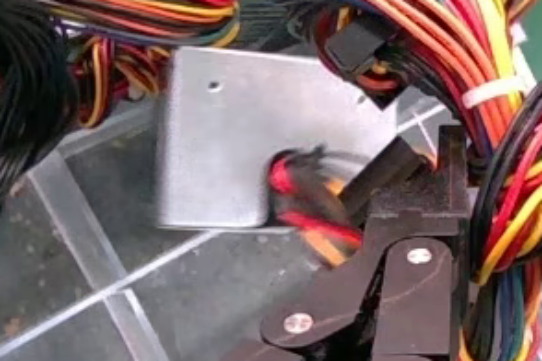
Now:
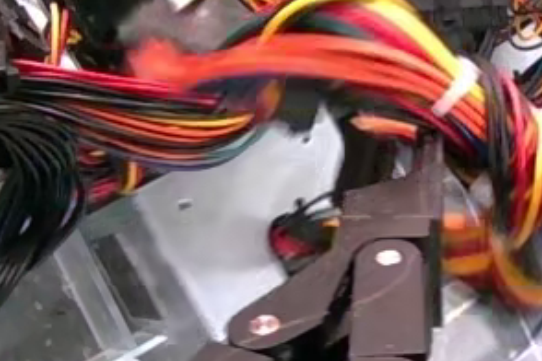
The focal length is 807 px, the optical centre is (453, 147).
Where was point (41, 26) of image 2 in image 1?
out of view
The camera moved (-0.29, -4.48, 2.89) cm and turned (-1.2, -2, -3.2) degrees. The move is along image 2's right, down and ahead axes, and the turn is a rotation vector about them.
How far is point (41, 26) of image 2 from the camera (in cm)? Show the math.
Same point in image 1: out of view, so can't triangulate
Depth ≈ 25.8 cm
